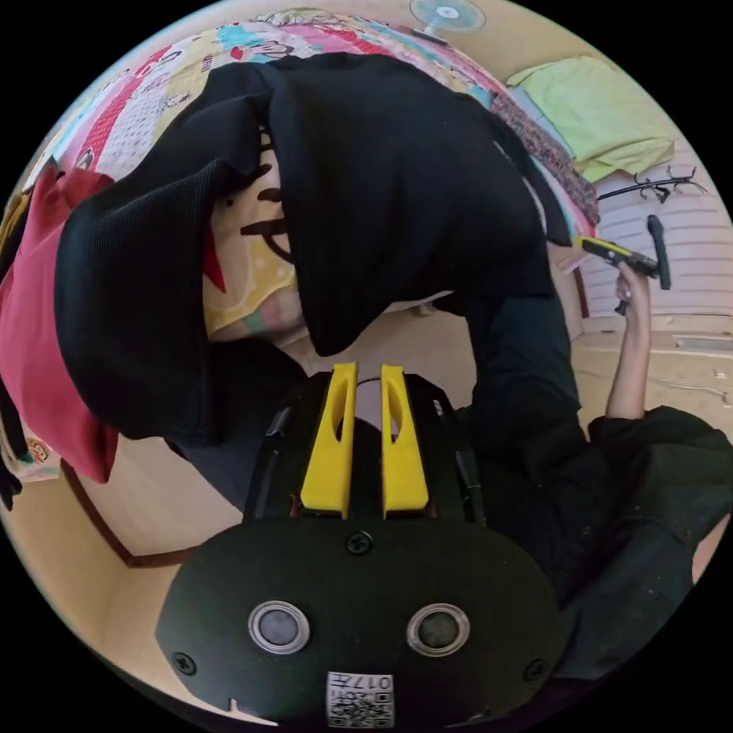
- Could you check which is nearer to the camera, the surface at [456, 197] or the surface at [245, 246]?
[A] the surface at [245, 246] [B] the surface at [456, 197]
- A
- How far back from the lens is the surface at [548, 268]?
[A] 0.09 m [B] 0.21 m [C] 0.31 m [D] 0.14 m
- C
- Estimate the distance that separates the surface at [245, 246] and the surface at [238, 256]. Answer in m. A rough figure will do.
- 0.01 m
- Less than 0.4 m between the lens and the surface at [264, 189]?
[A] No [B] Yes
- B
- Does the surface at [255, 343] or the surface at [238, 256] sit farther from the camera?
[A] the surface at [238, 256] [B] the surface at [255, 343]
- B
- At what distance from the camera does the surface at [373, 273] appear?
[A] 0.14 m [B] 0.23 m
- B
